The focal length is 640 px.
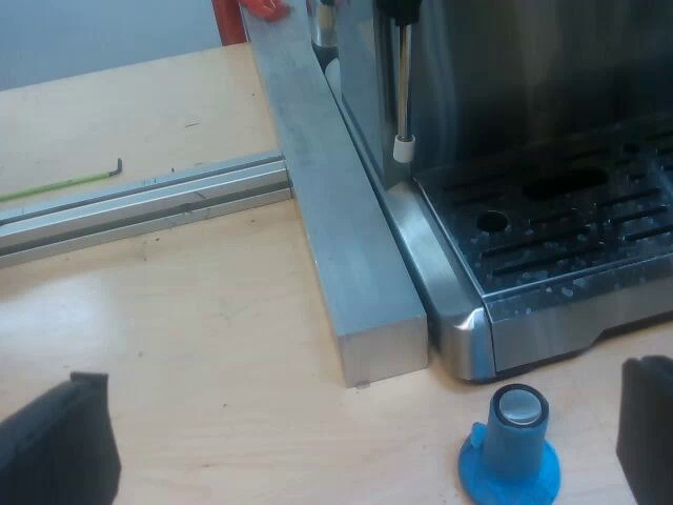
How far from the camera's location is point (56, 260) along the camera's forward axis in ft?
1.582

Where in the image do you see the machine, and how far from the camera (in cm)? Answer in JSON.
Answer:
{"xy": [547, 210], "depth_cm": 38.4}

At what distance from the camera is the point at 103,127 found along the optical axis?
0.597 meters

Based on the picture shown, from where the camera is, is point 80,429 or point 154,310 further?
point 154,310

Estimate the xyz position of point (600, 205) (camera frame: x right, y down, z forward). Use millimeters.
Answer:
(153, -38, 383)

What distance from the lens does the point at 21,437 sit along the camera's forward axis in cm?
9.2

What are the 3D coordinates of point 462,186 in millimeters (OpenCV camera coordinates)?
(74, -52, 406)

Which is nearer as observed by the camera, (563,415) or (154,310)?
(563,415)

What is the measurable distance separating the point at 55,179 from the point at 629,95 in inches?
17.82

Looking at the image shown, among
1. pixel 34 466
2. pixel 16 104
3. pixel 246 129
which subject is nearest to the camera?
pixel 34 466

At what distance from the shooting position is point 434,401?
36.6 centimetres

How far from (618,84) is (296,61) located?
10.62 inches

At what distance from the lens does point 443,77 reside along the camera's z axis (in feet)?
1.222

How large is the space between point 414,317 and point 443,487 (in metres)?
0.089

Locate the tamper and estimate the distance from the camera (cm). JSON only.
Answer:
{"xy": [510, 447], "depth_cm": 28.8}

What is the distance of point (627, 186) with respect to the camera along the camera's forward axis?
39.3 centimetres

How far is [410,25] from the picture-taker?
1.110 feet

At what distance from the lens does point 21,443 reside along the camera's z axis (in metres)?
0.091

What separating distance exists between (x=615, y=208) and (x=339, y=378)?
0.632ft
